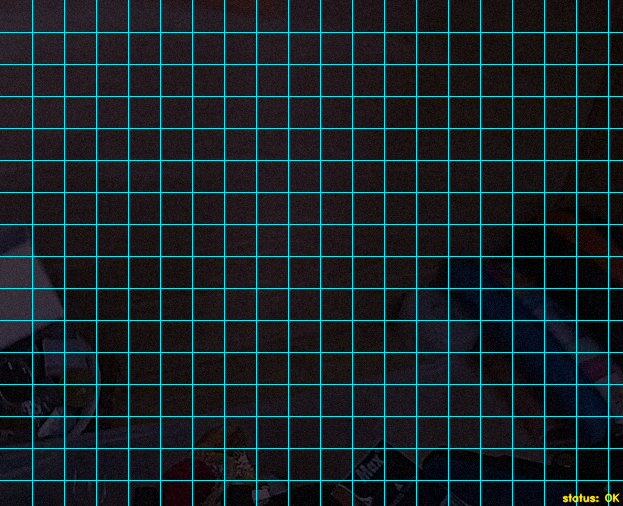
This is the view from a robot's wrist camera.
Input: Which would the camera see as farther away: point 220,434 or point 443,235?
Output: Point 443,235
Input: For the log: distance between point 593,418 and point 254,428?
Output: 23.6 cm
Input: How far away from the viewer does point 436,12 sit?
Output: 31.1 cm
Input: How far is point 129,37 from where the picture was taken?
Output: 22.9 cm
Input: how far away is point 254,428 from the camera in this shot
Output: 21.5 cm
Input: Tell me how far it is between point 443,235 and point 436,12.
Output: 17.2 cm
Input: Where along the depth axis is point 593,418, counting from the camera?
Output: 31.6 cm
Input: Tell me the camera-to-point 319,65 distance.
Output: 29.1 cm
